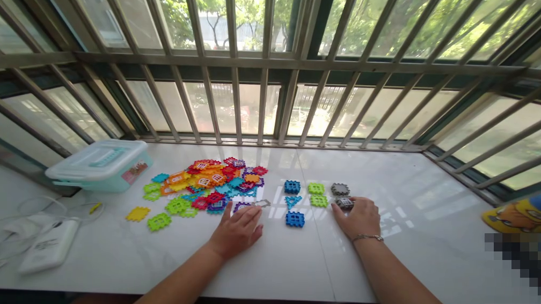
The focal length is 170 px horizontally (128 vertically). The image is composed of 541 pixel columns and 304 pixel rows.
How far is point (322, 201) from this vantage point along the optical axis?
1.773 ft

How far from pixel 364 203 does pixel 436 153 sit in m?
0.659

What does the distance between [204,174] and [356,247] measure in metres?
0.523

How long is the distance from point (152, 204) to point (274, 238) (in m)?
0.397

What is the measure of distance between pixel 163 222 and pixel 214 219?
0.141 meters

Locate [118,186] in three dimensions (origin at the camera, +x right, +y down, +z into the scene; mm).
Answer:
(-491, 147, 487)

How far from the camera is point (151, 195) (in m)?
0.505

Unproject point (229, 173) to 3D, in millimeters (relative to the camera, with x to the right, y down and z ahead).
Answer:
(-155, 109, 605)

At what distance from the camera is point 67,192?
481mm

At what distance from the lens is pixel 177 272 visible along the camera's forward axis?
0.903 feet

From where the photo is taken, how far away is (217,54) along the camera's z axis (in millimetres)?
543

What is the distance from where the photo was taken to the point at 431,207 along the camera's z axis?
2.829 ft

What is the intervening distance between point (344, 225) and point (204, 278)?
1.241 ft

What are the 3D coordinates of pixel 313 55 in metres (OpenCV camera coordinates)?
(0.134, -0.404, 0.592)

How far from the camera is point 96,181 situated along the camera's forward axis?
43.4 centimetres

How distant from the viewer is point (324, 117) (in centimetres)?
548.6

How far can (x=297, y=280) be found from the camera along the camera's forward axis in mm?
342

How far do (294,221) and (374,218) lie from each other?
0.213 meters
